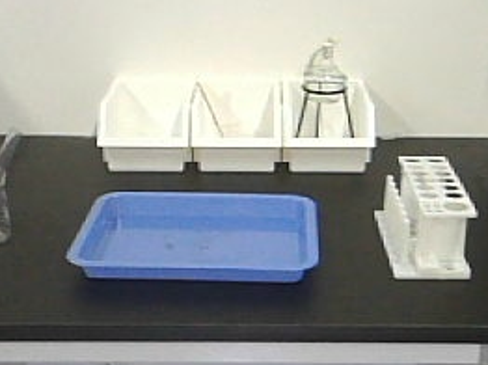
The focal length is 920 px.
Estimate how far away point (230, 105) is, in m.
1.736
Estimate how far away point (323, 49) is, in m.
1.647
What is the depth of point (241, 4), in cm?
166.6
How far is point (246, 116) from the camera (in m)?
1.735
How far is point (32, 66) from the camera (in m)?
1.716
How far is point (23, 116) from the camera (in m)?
1.746
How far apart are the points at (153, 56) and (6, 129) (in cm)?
32.1
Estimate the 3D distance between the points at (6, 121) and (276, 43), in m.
0.538
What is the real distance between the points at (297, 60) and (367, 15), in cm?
15.4
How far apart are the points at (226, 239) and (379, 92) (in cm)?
55.8
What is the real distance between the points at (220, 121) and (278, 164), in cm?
21.2
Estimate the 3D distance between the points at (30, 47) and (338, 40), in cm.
57.1
